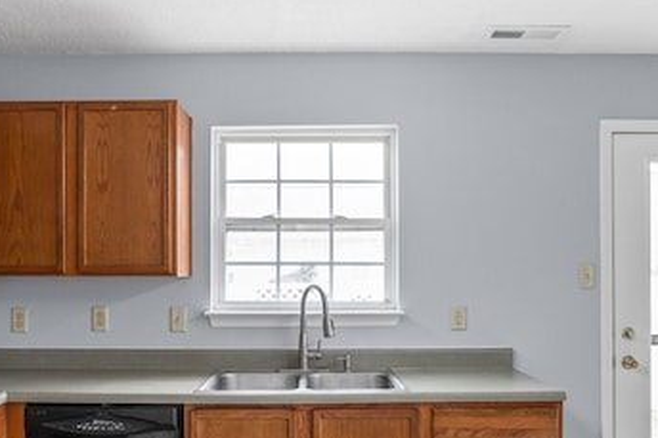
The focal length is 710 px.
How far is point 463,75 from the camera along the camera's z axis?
3302mm

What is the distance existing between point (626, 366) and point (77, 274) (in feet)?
7.96

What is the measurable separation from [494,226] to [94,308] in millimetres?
1840

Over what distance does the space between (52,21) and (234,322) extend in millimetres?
1439

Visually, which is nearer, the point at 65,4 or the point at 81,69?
the point at 65,4

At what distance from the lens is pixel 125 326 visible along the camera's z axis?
3.16 meters

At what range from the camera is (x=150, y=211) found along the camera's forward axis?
113 inches

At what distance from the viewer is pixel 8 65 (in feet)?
10.7

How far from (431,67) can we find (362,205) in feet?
2.26

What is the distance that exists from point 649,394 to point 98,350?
97.8 inches

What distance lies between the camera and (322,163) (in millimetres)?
3320

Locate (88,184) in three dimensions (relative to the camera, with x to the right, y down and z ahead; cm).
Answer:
(-97, -13, 287)

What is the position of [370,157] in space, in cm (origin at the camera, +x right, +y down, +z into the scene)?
(19, -28, 333)

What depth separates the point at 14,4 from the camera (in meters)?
2.71

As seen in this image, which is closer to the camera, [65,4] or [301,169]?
[65,4]

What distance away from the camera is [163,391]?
2551 mm

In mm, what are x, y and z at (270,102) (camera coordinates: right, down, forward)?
(-265, -521, 3277)

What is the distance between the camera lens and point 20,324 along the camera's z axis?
3.15 metres

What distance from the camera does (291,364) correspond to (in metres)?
3.13

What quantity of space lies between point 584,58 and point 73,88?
91.1 inches
